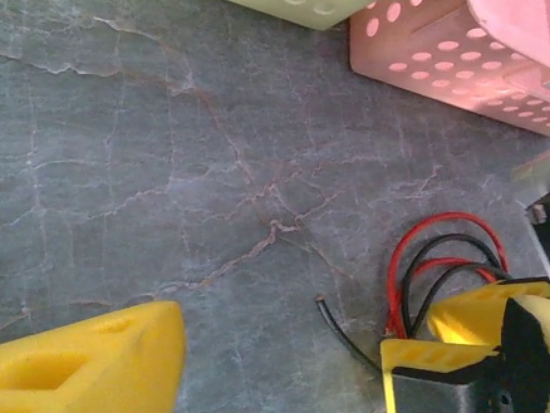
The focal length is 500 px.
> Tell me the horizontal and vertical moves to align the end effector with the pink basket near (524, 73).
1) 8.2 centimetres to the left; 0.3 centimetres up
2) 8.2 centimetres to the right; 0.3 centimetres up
2) 8.2 centimetres to the right; 0.3 centimetres up
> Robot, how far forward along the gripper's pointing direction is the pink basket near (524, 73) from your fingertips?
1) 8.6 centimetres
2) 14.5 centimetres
2) 14.5 centimetres
